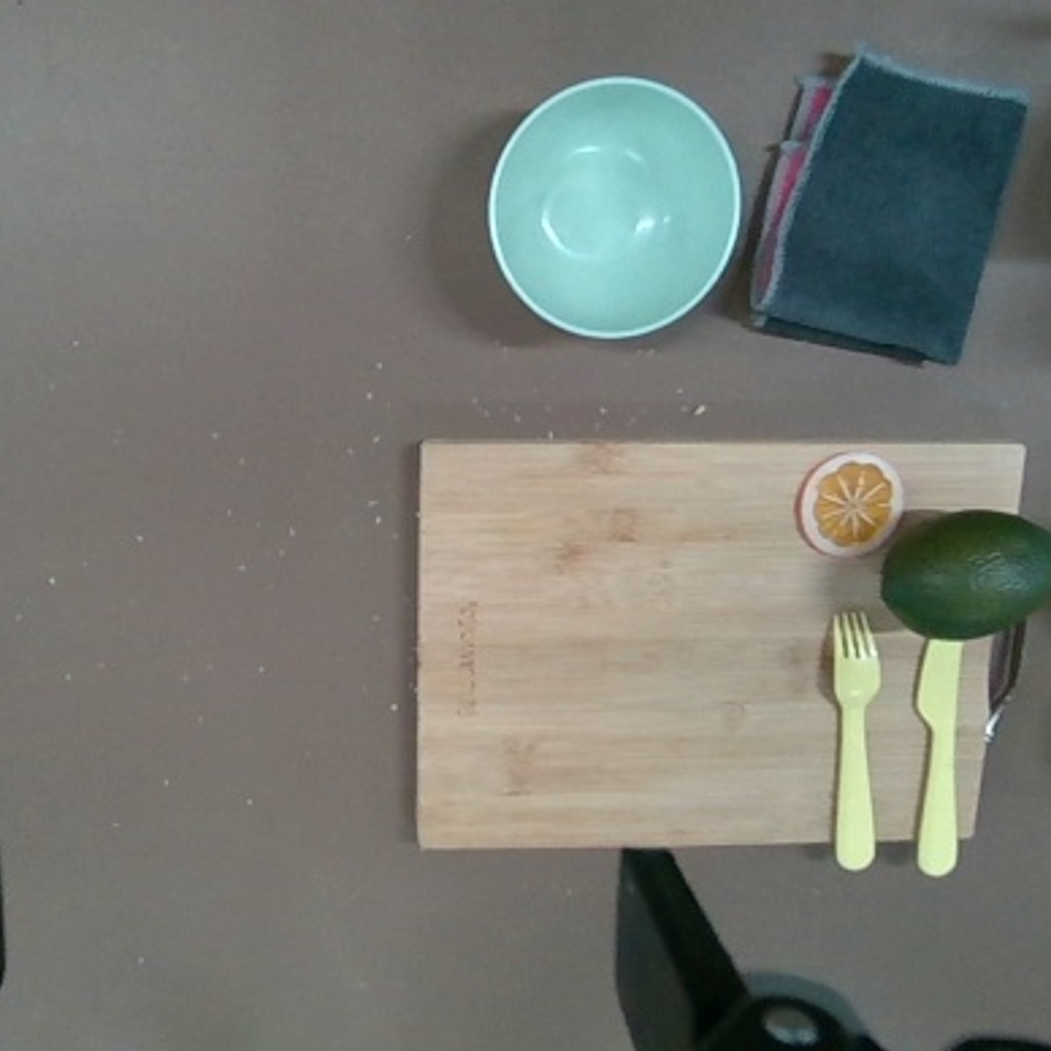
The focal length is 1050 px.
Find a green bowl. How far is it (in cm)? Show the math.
Pixel: (613, 188)
Endpoints: (616, 77), (616, 337)
Size in the image = 337 - 77 = 260 px
Actual size ~ 12.1 cm
Distance from the camera = focal length * actual size / size in the image = 1050 * 12.1 / 260 = 48.9 cm
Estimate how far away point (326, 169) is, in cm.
53.7
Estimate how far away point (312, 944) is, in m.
0.629
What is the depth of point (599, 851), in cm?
61.9
